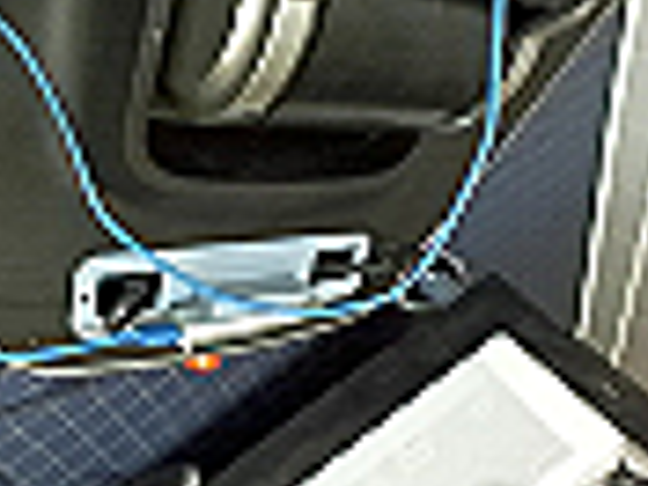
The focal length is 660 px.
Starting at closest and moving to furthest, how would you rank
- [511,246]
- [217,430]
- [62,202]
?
[62,202] < [217,430] < [511,246]

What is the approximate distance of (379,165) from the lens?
431 mm

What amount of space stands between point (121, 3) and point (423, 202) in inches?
11.38

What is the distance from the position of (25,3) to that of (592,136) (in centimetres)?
125.0

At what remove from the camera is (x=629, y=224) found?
58.23 inches

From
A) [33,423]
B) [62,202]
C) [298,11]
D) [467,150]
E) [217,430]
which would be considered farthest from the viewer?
[217,430]

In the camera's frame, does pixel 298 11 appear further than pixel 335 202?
No

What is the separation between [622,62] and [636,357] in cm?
86.2

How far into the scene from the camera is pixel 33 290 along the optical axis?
0.337 meters

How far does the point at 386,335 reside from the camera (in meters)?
1.294

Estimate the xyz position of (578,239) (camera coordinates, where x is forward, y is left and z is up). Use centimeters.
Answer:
(157.7, -58.4, 0.9)

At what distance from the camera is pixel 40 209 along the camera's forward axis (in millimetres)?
320

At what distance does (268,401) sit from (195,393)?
17.8cm

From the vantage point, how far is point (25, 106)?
11.57 inches

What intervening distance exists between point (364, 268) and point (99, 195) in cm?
22.8

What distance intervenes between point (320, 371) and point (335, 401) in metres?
0.252

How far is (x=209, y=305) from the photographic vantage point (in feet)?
1.312

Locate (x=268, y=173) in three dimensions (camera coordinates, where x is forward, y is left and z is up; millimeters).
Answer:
(381, 32, 41)

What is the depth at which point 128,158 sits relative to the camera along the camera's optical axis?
0.311 m

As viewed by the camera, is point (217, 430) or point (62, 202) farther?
point (217, 430)

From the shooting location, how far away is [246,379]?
1.105m

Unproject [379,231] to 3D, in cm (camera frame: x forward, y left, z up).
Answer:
(49.6, -4.0, 0.8)

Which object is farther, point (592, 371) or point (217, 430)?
point (217, 430)
